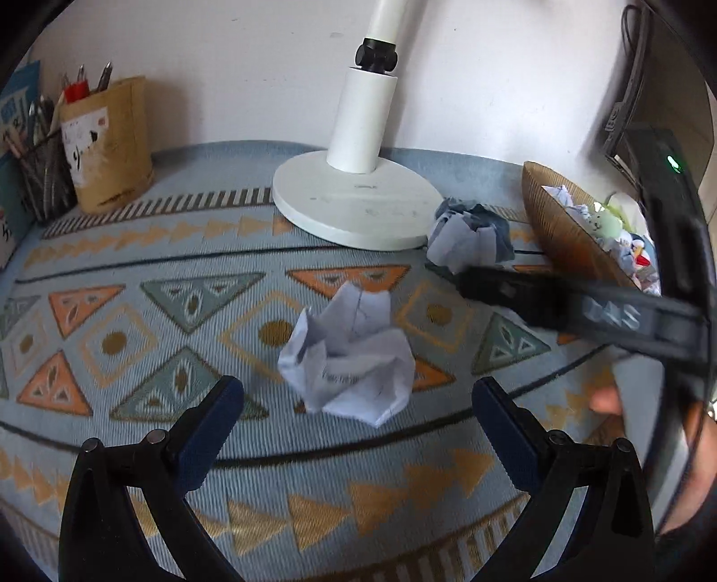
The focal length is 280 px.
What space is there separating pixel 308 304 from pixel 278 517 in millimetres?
113

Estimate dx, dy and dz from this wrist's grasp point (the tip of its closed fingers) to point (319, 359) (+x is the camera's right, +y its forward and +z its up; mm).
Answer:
(-13, -33, 13)

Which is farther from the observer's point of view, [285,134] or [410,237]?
[285,134]

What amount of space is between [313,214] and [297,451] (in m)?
0.149

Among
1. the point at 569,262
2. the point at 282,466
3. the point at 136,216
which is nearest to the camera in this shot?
the point at 282,466

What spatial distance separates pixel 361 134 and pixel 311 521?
26.8 centimetres

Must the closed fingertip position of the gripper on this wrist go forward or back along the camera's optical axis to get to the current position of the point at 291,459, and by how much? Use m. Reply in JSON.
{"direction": "back", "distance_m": 0.029}

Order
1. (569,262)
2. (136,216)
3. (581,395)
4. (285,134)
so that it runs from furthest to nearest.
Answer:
(285,134) > (569,262) > (136,216) > (581,395)

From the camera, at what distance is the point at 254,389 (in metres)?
0.118

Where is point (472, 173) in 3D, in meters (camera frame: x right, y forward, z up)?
(0.164, 0.334, 0.178)

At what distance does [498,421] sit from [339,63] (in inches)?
12.58

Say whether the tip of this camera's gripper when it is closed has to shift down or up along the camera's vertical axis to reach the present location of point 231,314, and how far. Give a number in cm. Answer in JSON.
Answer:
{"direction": "up", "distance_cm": 2.7}

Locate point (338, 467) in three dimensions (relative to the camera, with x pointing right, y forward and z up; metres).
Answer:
(-0.007, 0.103, -0.072)

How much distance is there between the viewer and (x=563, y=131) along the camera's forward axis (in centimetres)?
29.7

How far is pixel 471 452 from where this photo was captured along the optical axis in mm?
115

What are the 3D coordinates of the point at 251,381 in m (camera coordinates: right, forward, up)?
(-0.049, 0.120, -0.039)

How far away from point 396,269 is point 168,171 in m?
0.262

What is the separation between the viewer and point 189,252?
162 millimetres

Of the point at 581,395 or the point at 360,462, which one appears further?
the point at 581,395

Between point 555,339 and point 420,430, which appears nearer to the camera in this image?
point 420,430

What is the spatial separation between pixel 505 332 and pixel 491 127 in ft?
0.991

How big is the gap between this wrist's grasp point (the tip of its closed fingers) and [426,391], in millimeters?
40

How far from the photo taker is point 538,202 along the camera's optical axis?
210 millimetres

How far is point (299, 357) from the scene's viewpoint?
3.65 inches

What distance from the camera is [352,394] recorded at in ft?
0.334

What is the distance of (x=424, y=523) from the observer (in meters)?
0.090

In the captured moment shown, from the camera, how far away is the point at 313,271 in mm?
172
